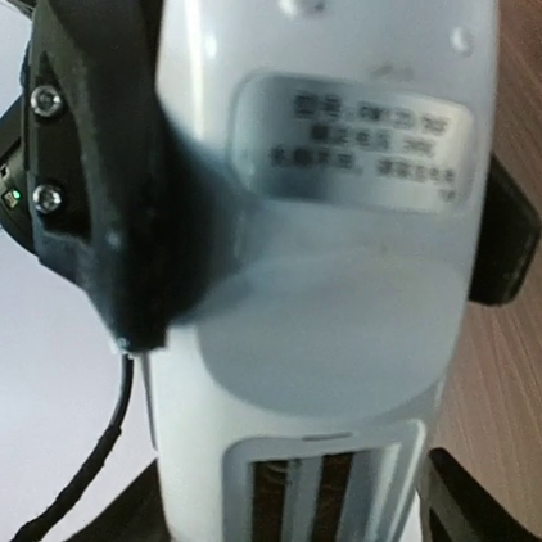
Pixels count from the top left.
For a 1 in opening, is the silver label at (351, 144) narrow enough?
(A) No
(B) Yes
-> (B)
